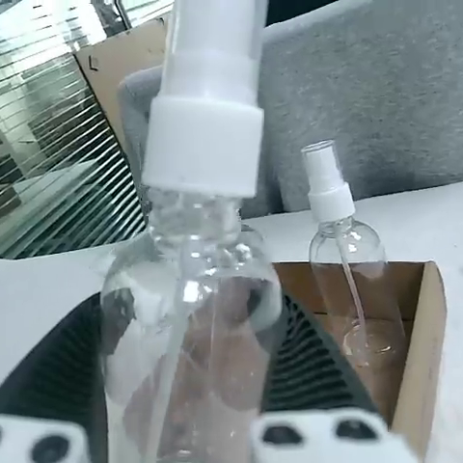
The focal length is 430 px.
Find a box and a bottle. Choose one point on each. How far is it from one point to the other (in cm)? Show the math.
Box: at (402, 393), depth ≈ 20.5 cm
Bottle: at (346, 251), depth ≈ 24.2 cm
Gap across the image ≈ 6.6 cm
Depth gap = 24.2 − 20.5 = 3.7 cm
Distance = √(gap across the image² + depth gap²) = √(6.6² + 3.7²) = 7.6 cm
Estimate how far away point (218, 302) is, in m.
0.096
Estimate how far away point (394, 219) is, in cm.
39.1
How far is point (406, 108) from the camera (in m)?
0.376
